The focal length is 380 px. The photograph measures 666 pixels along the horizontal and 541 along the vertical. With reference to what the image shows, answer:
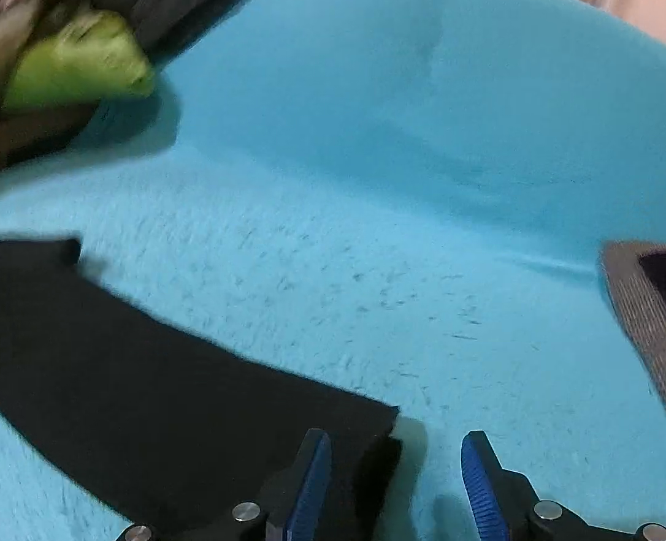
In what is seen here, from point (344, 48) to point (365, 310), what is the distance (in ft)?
1.57

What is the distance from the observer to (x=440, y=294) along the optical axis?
1.220 ft

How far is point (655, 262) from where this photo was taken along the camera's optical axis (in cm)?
37.7

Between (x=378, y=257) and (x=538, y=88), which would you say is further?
(x=538, y=88)

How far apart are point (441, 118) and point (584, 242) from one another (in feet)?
0.99

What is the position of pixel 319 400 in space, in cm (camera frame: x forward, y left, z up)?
(20.3, 0.9, -7.2)

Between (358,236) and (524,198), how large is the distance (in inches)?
11.15

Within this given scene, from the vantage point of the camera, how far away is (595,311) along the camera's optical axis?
0.41 meters

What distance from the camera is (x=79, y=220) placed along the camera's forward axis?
0.39m

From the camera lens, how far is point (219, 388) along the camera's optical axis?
0.20 metres

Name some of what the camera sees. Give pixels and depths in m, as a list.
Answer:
- pants (96, 374): 0.198 m

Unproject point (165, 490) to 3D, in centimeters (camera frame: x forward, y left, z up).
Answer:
(14.6, 8.5, -9.9)

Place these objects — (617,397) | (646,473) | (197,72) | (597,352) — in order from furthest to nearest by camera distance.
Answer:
(197,72) > (597,352) > (617,397) > (646,473)

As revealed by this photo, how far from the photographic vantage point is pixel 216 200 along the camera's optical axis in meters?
0.48

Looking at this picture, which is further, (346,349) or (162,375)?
(346,349)

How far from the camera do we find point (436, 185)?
572 mm

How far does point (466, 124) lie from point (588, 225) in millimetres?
251

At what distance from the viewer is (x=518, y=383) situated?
0.27 m
